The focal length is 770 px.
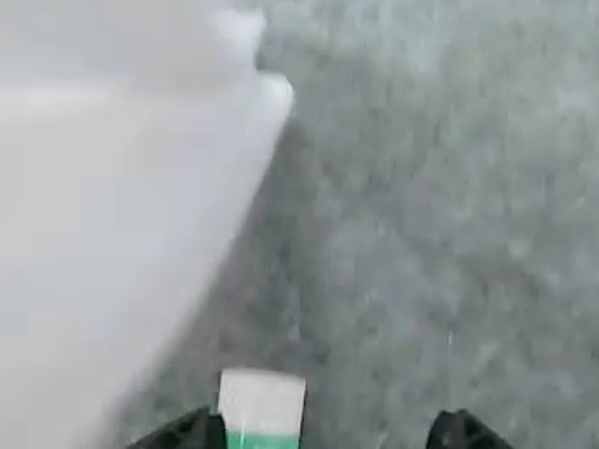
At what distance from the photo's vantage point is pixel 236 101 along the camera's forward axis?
0.508 ft

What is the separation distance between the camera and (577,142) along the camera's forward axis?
0.154 metres

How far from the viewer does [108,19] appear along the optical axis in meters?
0.153

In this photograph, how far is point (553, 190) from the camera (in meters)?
0.156

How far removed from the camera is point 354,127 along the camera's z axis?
0.509ft

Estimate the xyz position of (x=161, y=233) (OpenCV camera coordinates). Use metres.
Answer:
(-0.028, 0.002, 0.159)

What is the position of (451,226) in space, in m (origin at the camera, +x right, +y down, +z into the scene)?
(0.030, 0.000, 0.158)

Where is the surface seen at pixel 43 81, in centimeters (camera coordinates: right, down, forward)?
(-5.0, -2.8, 15.2)

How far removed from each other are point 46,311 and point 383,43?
83mm

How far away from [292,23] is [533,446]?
10.0cm

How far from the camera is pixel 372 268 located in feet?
0.524

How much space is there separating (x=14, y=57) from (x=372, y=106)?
0.071 m

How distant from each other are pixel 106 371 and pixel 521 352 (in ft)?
0.280

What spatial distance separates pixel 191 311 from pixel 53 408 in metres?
0.033

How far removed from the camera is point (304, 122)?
155 mm

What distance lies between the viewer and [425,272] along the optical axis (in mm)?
159

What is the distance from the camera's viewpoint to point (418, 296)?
160 millimetres
